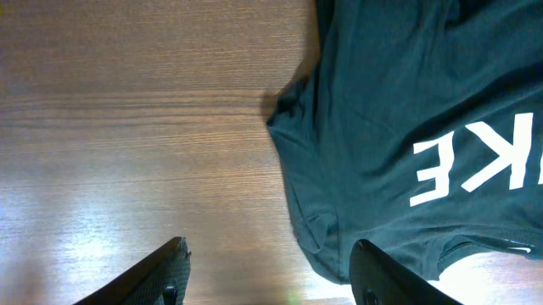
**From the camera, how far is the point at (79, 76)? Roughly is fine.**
Somewhere near 11 in.

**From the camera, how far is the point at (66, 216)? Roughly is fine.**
Somewhere near 14 in.

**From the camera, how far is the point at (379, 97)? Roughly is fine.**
Somewhere near 11 in.

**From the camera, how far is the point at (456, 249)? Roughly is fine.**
Somewhere near 15 in.

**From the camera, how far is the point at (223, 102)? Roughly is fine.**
Somewhere near 12 in.

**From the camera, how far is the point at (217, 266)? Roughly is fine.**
Somewhere near 15 in.

